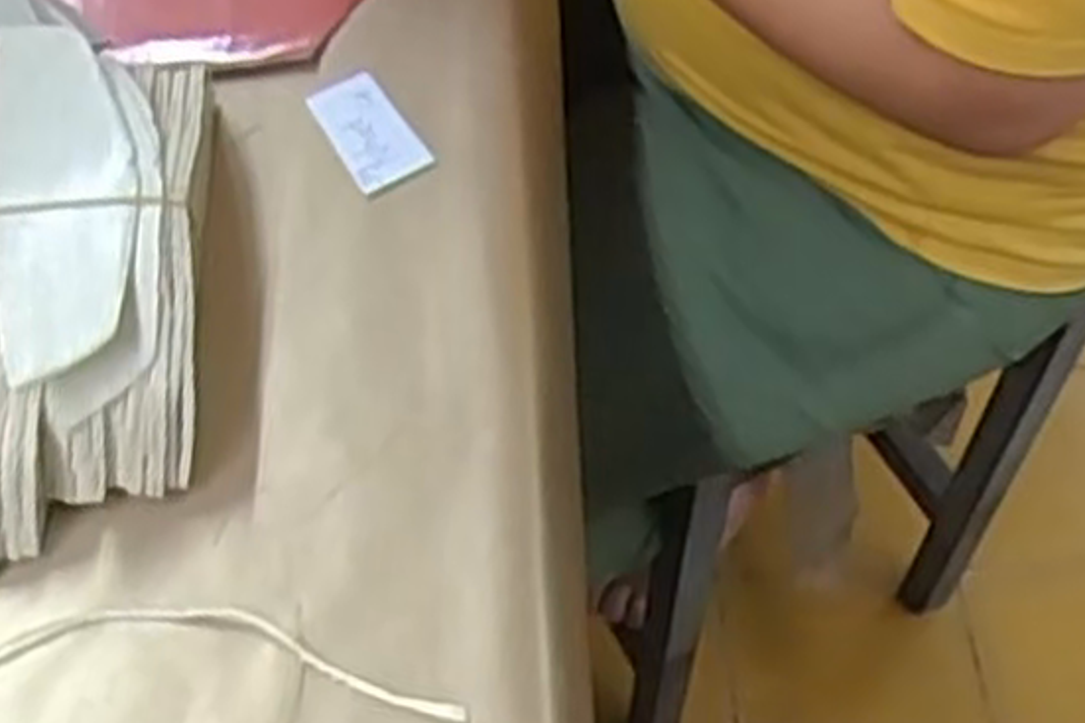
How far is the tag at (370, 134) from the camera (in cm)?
55.5
